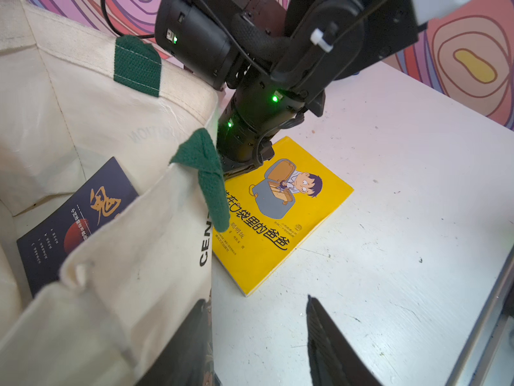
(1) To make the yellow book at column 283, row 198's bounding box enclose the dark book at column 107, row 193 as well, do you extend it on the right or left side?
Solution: Left.
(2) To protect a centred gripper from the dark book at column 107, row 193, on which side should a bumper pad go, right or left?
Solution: Left.
